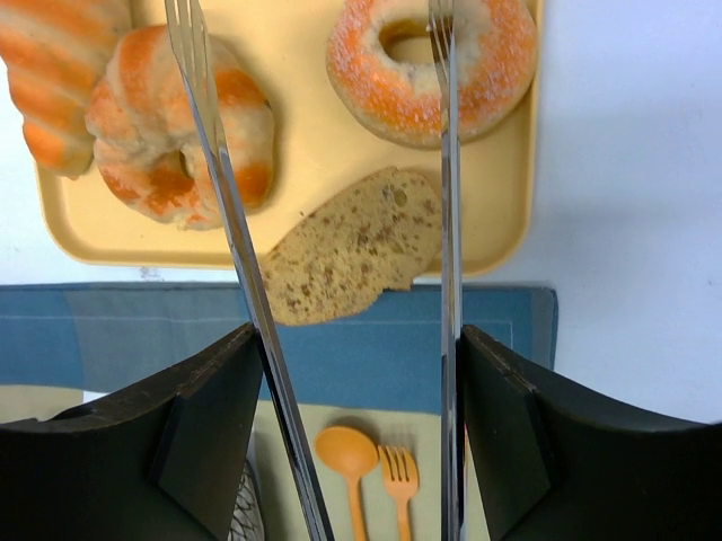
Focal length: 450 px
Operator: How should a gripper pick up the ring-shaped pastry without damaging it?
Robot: Grip it gently, without squeezing hard
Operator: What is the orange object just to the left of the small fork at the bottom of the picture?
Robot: A toy-like spoon
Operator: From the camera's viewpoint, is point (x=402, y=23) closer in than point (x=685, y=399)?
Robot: Yes.
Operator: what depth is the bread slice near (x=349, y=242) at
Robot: The camera is 223 mm from the bread slice near (x=349, y=242).
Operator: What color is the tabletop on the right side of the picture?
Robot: White
